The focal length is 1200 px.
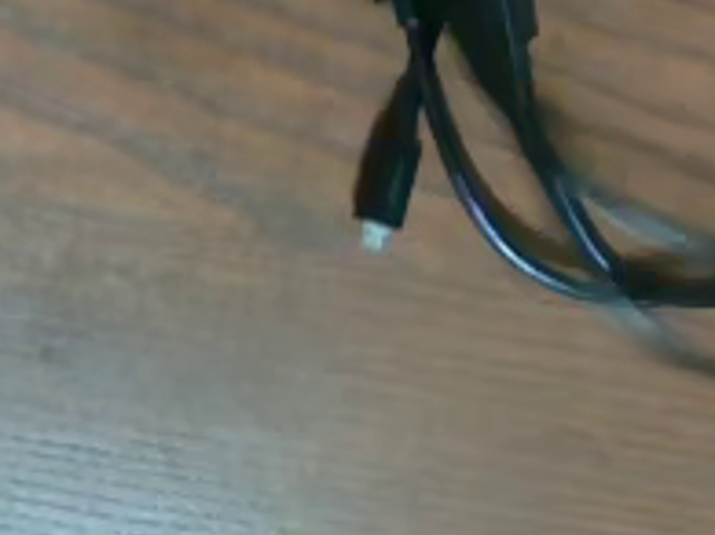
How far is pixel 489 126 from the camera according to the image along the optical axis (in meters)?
0.276

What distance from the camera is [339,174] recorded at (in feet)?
0.886

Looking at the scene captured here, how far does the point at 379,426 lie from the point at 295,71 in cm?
8.4

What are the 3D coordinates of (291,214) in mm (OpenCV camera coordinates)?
(-15, -12, 269)

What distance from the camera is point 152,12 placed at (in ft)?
0.845

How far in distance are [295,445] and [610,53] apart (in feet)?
0.386

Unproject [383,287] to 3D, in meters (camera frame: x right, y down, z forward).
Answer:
(0.006, 0.005, 0.275)

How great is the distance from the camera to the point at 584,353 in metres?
0.288

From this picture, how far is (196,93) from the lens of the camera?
0.857ft

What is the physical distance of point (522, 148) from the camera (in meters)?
0.277

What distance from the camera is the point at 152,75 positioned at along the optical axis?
0.259 meters

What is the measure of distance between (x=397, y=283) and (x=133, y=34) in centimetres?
8.1

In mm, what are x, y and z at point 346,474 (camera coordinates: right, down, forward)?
(-3, 48, 278)

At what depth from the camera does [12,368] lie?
259 millimetres

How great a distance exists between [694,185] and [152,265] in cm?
13.1

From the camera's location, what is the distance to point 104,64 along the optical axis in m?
0.256
